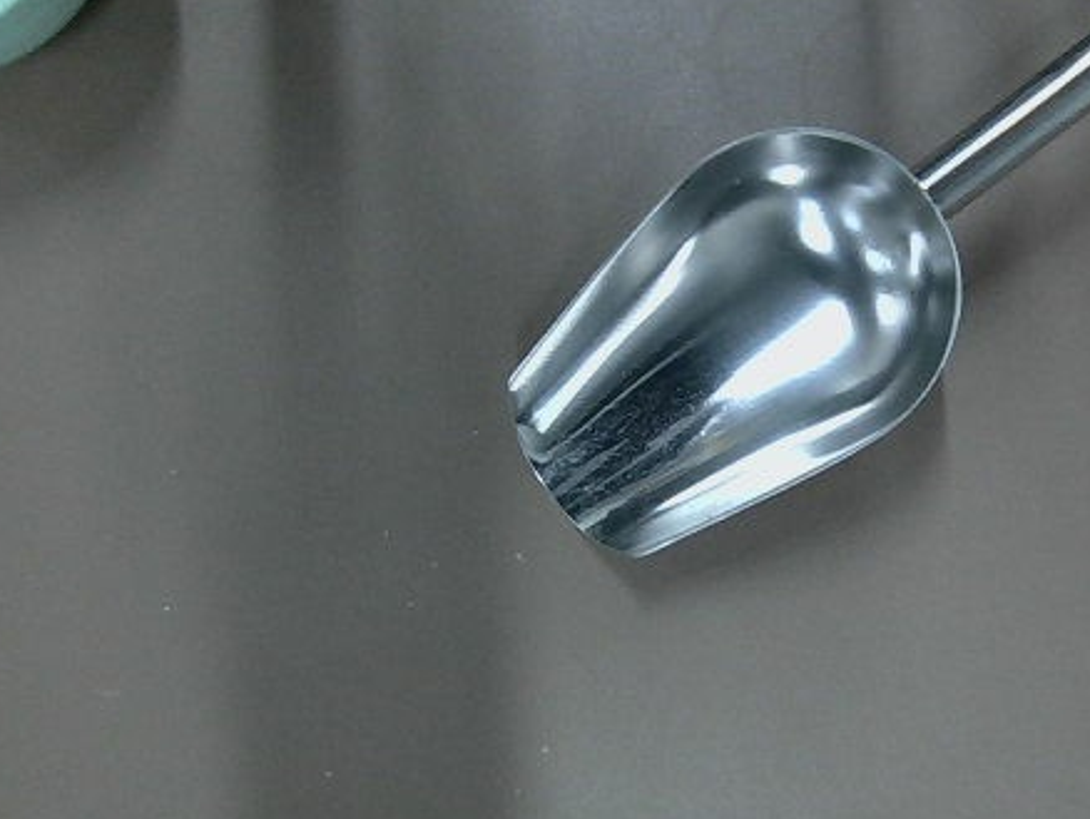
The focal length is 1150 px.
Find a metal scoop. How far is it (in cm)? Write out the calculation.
Location: (775, 317)
Edges: (763, 135), (955, 327)
Size in the image = sqrt((955 - 763)^2 + (327 - 135)^2) = 272 px
Real size ≈ 8.1 cm
Distance = focal length * real size / size in the image = 1150 * 8.1 / 272 = 34.2 cm
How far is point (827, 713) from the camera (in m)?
0.376
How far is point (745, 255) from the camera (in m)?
0.352
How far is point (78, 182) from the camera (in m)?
0.378
